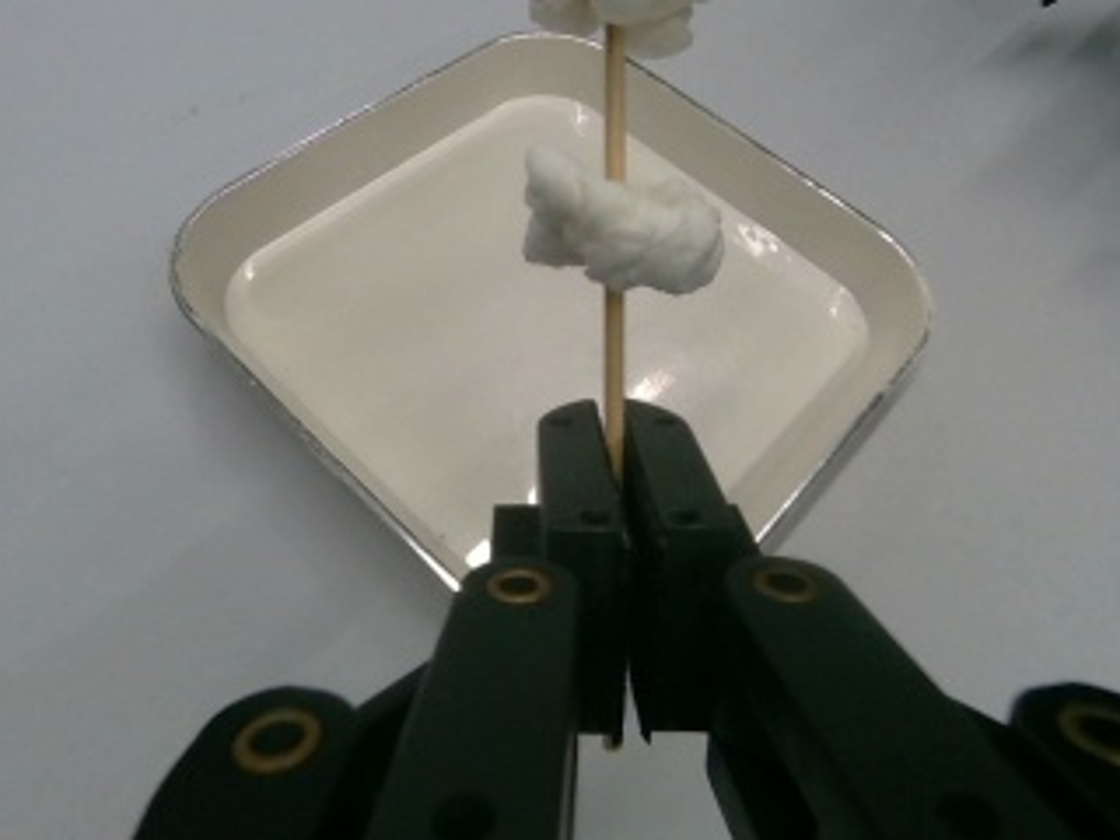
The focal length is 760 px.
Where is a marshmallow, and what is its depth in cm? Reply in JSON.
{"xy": [635, 232], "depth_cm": 8.6}
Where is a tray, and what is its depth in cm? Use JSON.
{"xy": [358, 285], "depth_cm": 19.8}
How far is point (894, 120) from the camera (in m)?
0.261
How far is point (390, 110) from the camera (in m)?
0.210
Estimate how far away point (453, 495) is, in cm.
17.2
